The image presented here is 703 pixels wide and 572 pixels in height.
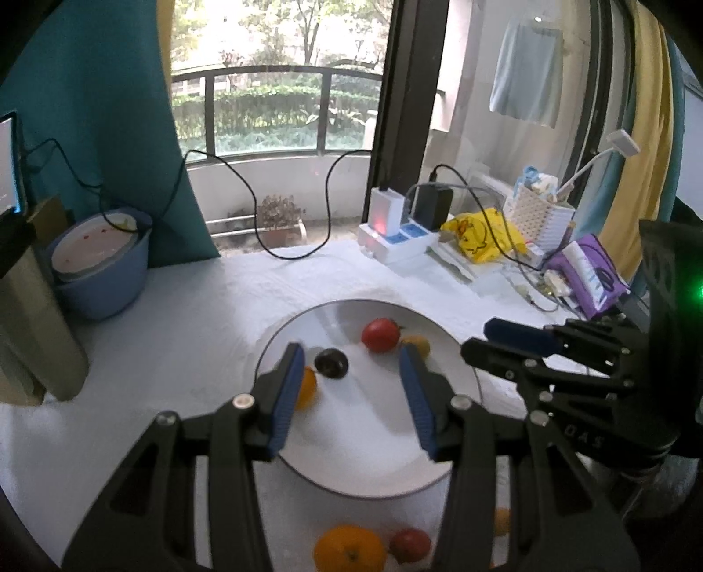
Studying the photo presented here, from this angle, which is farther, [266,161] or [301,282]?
[266,161]

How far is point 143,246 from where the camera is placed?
0.221m

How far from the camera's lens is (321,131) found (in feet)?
5.494

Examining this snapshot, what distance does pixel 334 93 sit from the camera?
4.953 ft

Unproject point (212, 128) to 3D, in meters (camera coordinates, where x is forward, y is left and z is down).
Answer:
(1.333, 0.857, -0.976)

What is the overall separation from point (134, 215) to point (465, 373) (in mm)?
390

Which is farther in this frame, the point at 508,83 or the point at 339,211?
the point at 339,211

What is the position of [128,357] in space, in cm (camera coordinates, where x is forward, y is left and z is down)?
(19.0, 21.6, 7.2)

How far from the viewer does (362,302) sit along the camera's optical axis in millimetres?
254

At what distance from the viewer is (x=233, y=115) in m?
1.351

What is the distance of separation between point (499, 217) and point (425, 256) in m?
0.151

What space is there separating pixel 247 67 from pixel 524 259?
1.758 m

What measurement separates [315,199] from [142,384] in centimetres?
177.0

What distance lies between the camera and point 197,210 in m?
0.275

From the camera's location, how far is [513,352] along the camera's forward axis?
128mm

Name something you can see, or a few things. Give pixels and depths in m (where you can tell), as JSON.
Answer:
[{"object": "plum", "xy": [332, 364], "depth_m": 0.201}, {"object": "plate", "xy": [360, 465], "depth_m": 0.159}, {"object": "small red fruit", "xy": [410, 545]}]

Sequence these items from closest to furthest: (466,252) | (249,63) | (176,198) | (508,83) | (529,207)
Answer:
1. (176,198)
2. (466,252)
3. (529,207)
4. (508,83)
5. (249,63)

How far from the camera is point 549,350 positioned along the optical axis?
5.39 inches
